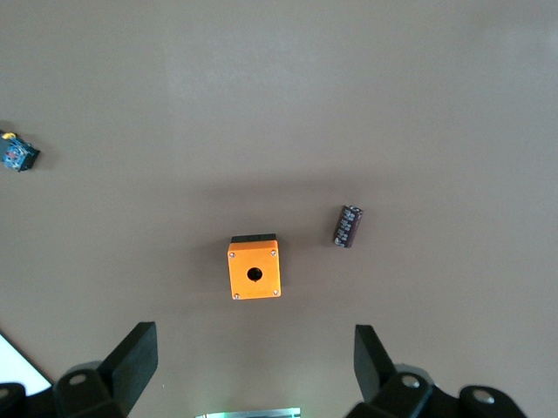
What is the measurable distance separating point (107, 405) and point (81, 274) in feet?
1.74

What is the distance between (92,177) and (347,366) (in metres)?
0.53

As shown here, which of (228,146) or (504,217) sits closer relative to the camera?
(228,146)

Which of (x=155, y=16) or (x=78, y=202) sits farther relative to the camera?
(x=78, y=202)

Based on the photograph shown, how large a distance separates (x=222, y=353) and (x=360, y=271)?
282mm

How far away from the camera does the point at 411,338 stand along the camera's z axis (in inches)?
23.73

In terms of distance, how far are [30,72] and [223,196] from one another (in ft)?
1.02

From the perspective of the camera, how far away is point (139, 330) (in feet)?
0.45

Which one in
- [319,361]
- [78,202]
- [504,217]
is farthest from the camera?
[319,361]

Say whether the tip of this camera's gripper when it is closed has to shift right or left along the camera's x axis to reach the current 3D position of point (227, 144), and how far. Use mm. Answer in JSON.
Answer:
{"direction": "left", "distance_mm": 67}

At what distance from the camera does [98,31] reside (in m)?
0.45

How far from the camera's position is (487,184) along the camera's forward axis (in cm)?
52.9

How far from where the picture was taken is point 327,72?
0.47 m

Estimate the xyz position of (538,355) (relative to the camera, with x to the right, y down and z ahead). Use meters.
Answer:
(0.483, 0.273, 0.628)

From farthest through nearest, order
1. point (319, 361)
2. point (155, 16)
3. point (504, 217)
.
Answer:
point (319, 361)
point (504, 217)
point (155, 16)

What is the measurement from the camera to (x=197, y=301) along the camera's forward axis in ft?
1.84

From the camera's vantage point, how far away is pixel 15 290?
540mm

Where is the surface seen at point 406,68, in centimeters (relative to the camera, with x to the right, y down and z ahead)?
(17.8, -20.2, 47.6)

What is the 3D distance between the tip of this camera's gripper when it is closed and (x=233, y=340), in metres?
0.46

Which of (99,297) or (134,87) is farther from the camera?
(99,297)

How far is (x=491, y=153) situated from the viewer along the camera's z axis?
516 mm

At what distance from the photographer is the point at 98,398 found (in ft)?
0.34

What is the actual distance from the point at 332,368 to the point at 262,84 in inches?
19.78

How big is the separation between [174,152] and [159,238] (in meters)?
0.14

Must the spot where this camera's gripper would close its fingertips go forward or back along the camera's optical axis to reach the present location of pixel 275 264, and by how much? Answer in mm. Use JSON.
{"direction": "forward", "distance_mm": 318}

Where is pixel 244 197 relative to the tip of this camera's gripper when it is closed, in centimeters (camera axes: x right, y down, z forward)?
(-4.5, -8.0, 35.3)

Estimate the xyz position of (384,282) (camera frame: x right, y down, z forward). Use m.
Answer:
(0.175, 0.122, 0.568)
